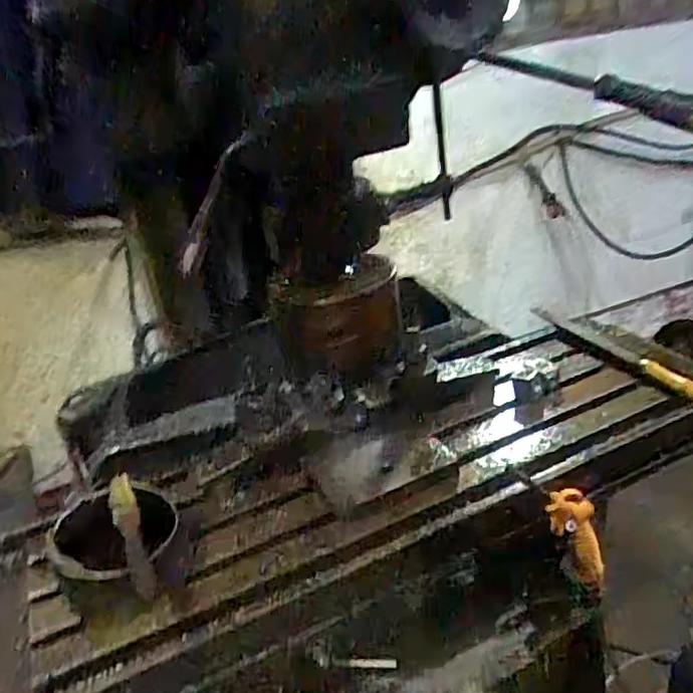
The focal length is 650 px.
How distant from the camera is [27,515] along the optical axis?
4.847 feet

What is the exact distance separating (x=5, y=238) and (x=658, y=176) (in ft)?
6.842

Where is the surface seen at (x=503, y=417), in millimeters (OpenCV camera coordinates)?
(172, 77, 710)

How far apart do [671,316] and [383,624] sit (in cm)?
247.6

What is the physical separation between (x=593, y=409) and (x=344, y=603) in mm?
341

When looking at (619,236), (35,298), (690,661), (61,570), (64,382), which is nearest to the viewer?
(61,570)

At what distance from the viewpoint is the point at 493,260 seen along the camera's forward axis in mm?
2208

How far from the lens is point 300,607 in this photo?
21.64 inches

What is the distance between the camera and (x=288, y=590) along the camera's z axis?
1.786ft

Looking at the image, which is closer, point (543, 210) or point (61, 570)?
point (61, 570)

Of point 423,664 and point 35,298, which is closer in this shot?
point 423,664

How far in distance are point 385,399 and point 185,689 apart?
1.099 ft

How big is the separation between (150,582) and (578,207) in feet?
6.603

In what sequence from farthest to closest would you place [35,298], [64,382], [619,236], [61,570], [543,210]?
[619,236], [543,210], [64,382], [35,298], [61,570]

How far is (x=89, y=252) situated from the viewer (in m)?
1.650

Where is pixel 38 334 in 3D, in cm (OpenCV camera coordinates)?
(-83.3, -3.1, 175.9)

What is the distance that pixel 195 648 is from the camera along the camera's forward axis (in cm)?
52.2

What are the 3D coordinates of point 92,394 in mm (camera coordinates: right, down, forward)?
(-343, 64, 879)

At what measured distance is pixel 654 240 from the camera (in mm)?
2495

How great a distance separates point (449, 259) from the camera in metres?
2.118

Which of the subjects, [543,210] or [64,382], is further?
[543,210]

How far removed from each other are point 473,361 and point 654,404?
0.197 metres

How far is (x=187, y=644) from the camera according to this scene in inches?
20.53
